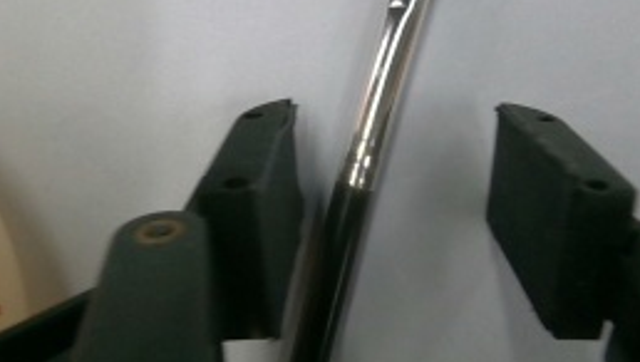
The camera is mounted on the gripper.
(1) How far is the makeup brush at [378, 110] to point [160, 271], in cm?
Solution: roughly 5.9 cm
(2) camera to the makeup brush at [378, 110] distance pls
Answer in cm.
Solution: roughly 10.8 cm
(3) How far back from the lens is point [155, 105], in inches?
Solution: roughly 4.4 in
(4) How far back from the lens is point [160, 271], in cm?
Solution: roughly 6.3 cm
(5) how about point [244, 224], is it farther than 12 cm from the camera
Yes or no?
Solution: no
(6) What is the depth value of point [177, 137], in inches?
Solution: roughly 4.4 in
